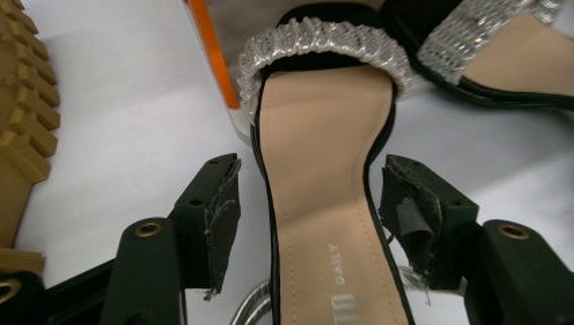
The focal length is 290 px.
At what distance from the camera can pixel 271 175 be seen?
0.467 feet

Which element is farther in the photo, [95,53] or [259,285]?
[95,53]

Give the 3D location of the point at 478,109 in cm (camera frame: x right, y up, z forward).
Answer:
(13.7, 3.7, 20.6)

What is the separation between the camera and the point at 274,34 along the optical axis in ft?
0.493

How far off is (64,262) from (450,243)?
18.7 centimetres

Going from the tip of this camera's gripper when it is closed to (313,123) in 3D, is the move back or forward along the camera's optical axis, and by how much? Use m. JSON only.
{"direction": "forward", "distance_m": 0.051}

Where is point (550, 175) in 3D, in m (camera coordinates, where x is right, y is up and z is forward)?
(0.169, -0.009, 0.186)

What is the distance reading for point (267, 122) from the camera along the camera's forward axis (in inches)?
6.39

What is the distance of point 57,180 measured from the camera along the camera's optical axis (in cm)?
17.8

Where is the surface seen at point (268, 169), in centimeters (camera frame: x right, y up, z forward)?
(-0.8, -0.4, 14.5)

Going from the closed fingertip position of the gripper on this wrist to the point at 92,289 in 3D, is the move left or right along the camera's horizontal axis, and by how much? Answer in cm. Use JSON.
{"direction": "left", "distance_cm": 5.3}

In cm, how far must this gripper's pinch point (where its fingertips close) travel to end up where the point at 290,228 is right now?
2.4

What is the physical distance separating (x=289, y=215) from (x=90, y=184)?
13.1cm

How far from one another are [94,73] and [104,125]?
0.048 metres

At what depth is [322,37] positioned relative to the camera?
0.473 feet

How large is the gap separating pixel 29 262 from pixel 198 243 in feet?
0.453

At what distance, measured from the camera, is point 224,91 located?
7.07 inches

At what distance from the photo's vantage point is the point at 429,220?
7.4 cm

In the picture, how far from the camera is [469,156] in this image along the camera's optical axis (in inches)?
7.48

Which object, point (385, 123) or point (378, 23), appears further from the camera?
point (378, 23)

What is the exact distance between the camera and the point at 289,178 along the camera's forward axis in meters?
0.141

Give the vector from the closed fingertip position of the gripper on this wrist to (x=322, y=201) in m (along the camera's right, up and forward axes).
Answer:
(0.006, -0.011, 0.019)

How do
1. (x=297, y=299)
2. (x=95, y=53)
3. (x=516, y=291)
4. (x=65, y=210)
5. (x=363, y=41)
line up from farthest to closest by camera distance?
(x=95, y=53) → (x=65, y=210) → (x=363, y=41) → (x=297, y=299) → (x=516, y=291)

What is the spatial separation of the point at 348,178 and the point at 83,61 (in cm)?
21.3

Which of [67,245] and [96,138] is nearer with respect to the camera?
[67,245]

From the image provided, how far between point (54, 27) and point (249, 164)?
0.655 ft

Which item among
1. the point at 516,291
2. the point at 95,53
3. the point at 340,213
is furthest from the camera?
the point at 95,53
